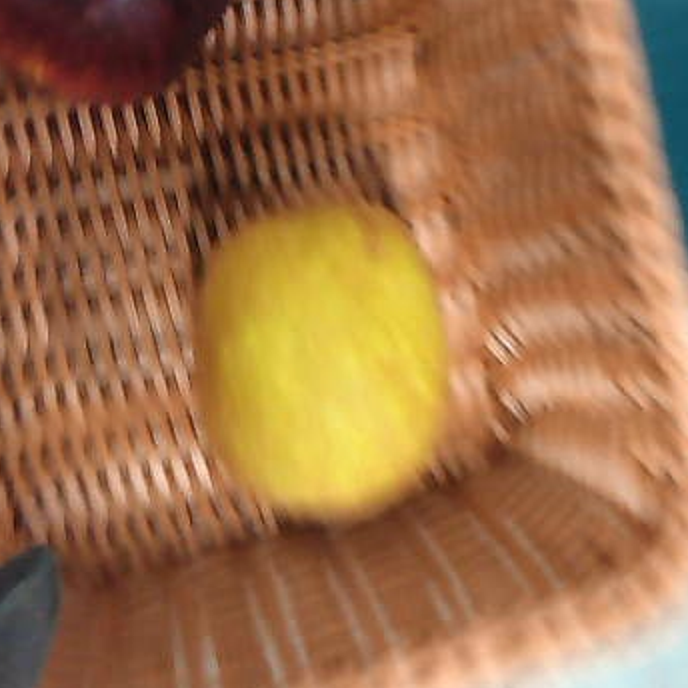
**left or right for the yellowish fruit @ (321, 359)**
Left

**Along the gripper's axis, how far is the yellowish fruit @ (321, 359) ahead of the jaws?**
Approx. 0.074 m

